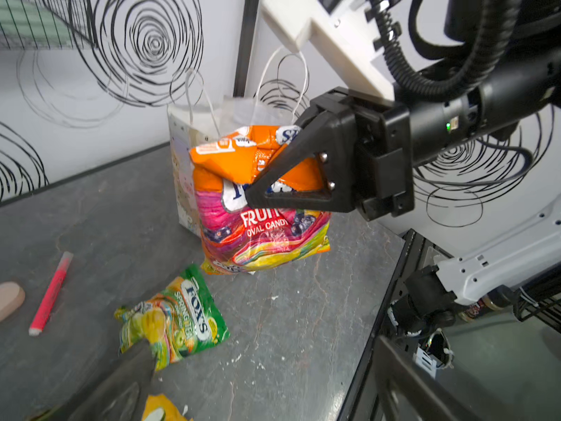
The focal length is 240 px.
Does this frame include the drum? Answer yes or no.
no
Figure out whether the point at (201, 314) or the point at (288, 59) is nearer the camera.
the point at (201, 314)
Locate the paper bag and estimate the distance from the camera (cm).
(181, 164), 37.5 centimeters
